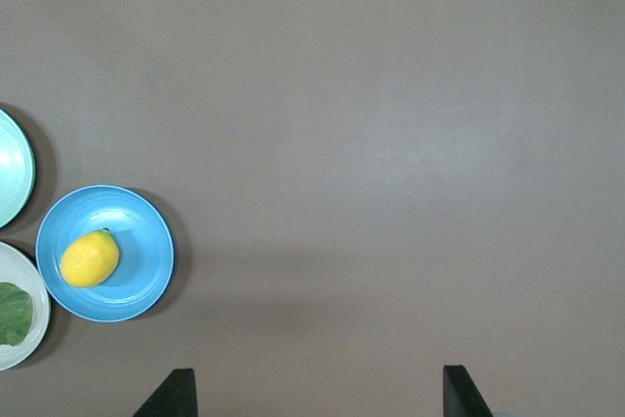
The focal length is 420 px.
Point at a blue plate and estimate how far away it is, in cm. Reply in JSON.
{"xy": [141, 272], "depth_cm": 61.6}
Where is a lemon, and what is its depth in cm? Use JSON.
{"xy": [88, 257], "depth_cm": 56.9}
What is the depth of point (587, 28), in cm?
58.2
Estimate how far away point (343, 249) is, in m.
0.613
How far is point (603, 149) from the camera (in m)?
0.594
